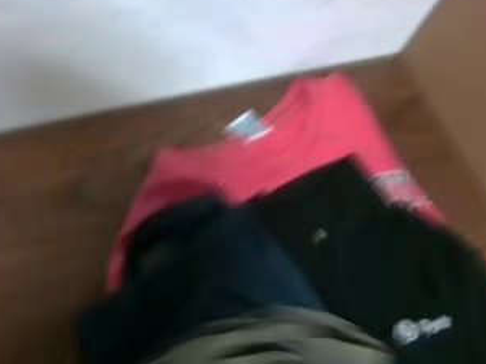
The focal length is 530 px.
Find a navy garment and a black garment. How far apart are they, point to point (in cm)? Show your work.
Navy garment: pixel (209, 272), depth ≈ 41.1 cm
Black garment: pixel (397, 274), depth ≈ 53.8 cm
Offset across the image ≈ 17.7 cm
Depth offset = 53.8 - 41.1 = 12.7 cm
Distance = √(offset across the image² + depth offset²) = √(17.7² + 12.7²) = 21.8 cm
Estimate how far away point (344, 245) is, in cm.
53.0
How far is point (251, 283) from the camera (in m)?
0.421
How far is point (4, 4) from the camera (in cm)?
35.6
